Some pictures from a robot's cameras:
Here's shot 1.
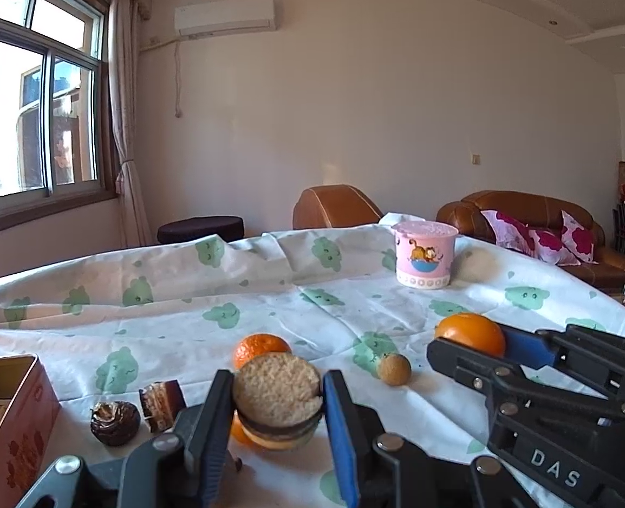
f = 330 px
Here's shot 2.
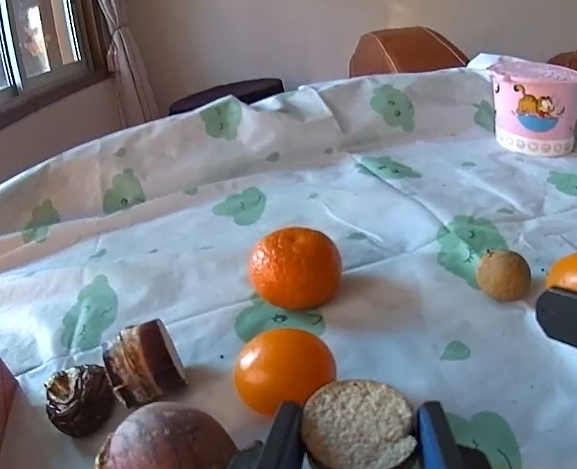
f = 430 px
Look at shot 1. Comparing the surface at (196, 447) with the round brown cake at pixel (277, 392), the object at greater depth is the round brown cake at pixel (277, 392).
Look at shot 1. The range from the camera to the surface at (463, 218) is 2382 millimetres.
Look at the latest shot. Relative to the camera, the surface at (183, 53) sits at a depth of 2337 millimetres.
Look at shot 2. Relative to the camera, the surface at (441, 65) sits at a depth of 1226 millimetres.
